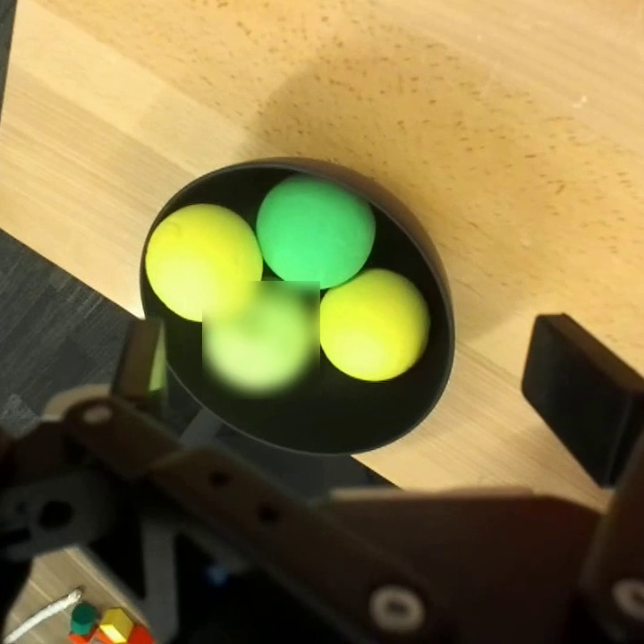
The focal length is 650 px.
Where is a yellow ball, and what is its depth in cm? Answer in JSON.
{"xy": [372, 311], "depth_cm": 32.6}
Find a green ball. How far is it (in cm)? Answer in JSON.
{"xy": [317, 220], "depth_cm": 30.9}
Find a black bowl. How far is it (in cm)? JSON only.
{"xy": [340, 414], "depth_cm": 37.7}
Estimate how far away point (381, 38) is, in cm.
30.7
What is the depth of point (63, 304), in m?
1.766
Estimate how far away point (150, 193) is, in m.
0.405
